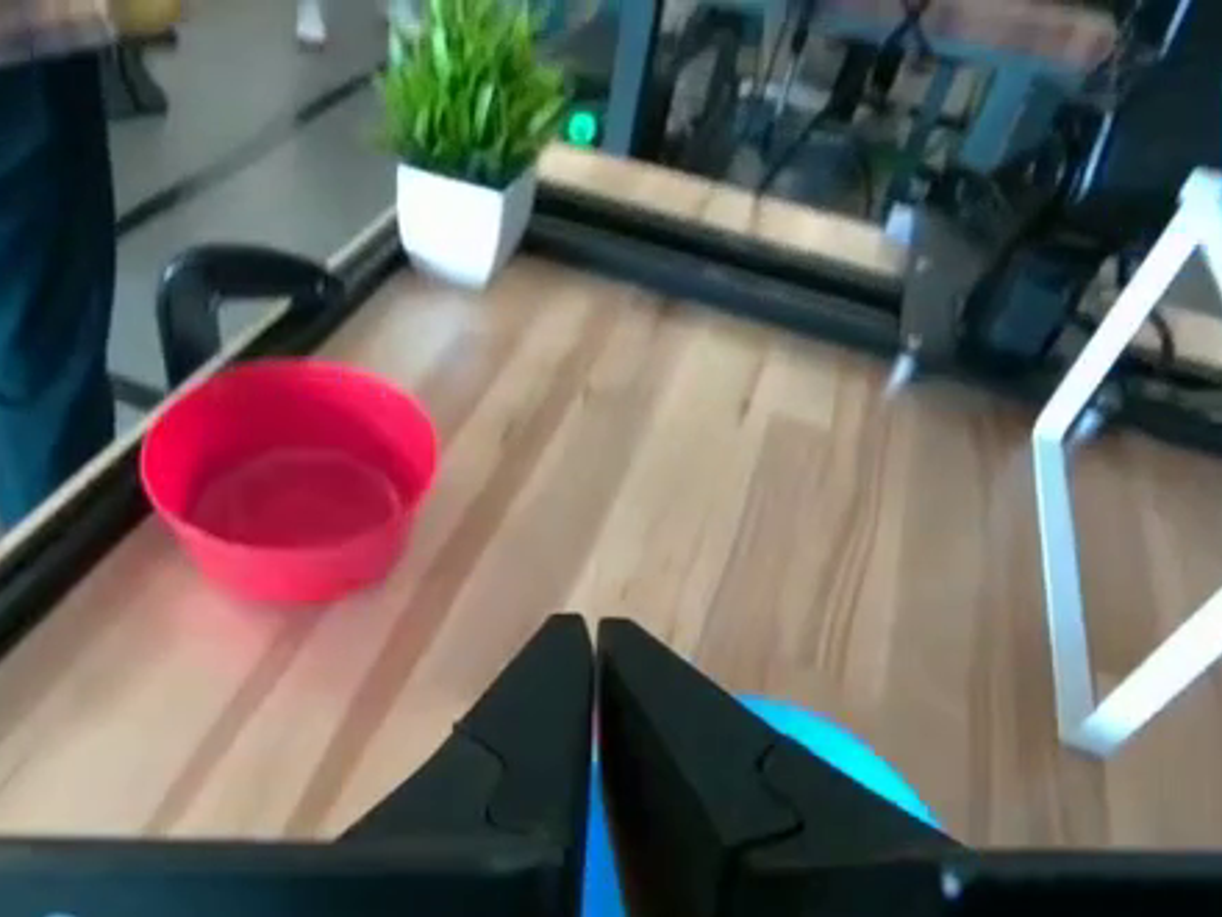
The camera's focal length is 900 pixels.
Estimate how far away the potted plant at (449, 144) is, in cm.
51.8
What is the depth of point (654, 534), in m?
0.427
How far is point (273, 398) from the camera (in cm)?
41.3
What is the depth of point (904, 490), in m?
0.474
